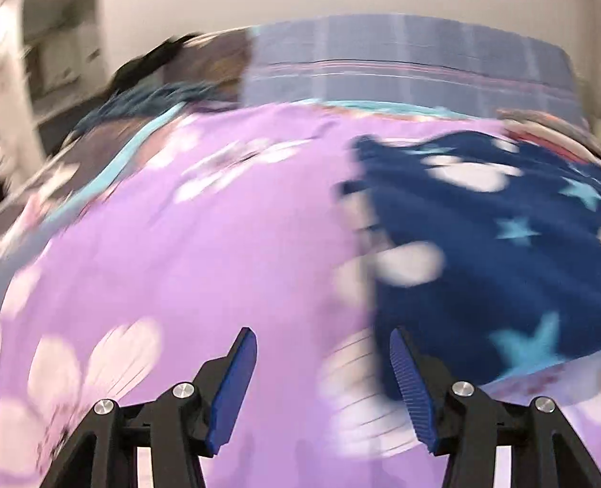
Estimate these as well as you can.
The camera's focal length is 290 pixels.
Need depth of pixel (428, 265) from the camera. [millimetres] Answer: 137
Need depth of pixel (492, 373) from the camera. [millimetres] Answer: 101
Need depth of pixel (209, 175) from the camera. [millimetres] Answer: 461
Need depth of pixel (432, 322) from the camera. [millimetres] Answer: 121
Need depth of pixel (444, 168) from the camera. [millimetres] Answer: 216
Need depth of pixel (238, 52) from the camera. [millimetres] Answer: 1007
